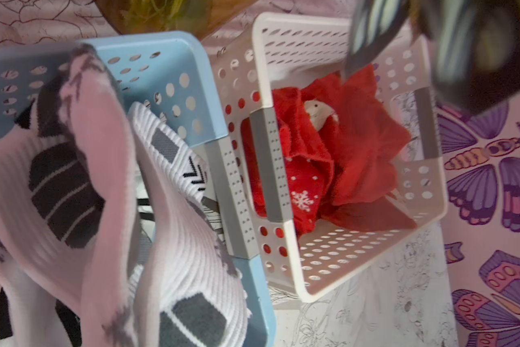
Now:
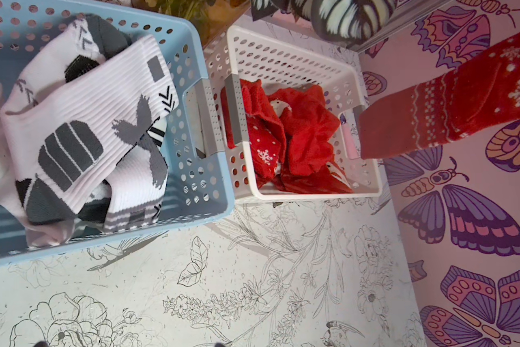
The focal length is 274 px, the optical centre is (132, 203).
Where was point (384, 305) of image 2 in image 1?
[419, 309]
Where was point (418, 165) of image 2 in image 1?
[471, 132]
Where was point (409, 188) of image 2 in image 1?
[454, 159]
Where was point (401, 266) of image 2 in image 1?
[438, 255]
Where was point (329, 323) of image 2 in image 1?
out of view
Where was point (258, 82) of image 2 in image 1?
[296, 94]
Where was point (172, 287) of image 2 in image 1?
out of view
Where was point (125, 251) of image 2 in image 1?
out of view
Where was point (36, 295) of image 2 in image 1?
out of view
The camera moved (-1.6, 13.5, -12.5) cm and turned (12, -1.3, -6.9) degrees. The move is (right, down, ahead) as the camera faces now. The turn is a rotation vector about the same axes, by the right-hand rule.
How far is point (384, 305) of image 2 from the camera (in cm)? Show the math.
Same point in image 1: (419, 309)
Lens distortion: small, but non-square pixels can throw off triangulation
Depth by eye ≈ 53.2 cm
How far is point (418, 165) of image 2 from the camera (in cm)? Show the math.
Same point in image 1: (471, 132)
Lens distortion: small
Without the rotation = (471, 132) rotated by (-12, 1.3, 6.9) degrees = (484, 231)
Parallax in x = 484 − 418 = 66 px
Pixels from centre = 484 − 132 = 352 px
Depth = (focal length × move right − pixels from centre × move ahead) / parallax = (274 × (-1.6) − 352 × (-12.5)) / 66 = (-438.4 − (-4400)) / 66 = 3961.6 / 66 = 60.0 cm
